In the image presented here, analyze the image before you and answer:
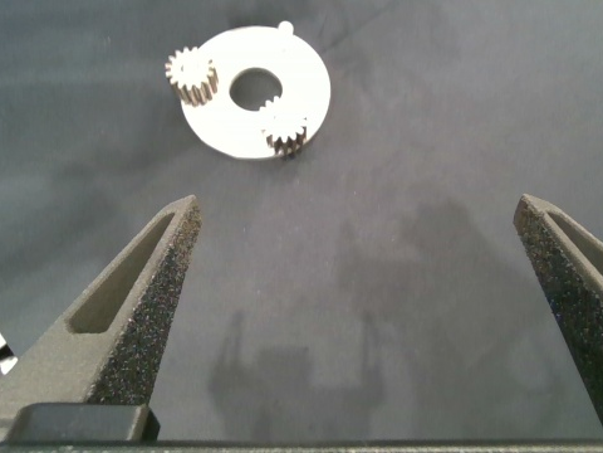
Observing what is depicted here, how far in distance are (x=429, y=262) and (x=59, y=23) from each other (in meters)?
0.418

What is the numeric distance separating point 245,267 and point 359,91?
19.9 centimetres

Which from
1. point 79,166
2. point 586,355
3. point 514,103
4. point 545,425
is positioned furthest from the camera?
point 514,103

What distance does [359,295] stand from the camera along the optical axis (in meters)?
0.338

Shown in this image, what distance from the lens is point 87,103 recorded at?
382 mm

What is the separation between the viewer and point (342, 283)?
0.340m

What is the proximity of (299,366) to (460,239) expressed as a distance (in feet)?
0.573

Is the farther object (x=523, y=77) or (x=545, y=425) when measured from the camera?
(x=523, y=77)

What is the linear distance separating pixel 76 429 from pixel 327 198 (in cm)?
30.7

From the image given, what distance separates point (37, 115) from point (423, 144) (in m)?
0.355

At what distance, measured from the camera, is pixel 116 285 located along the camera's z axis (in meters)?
0.092

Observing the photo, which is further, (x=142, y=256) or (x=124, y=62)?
(x=124, y=62)

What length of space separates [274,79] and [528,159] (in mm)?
251

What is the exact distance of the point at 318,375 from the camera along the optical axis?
321mm

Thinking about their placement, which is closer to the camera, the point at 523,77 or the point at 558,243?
the point at 558,243

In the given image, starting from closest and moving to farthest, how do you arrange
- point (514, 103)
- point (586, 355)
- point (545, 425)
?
point (586, 355), point (545, 425), point (514, 103)

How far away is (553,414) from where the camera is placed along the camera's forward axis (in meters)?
0.314

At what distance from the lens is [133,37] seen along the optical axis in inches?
15.82

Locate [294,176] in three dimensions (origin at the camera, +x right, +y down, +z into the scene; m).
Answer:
(-0.006, -0.044, 0.365)

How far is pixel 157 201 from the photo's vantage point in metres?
0.357

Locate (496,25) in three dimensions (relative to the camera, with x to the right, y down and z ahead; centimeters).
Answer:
(20.3, -20.9, 41.4)

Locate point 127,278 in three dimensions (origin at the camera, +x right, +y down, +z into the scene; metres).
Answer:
(-0.040, 0.012, 0.095)

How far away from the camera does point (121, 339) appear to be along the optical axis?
7.8cm
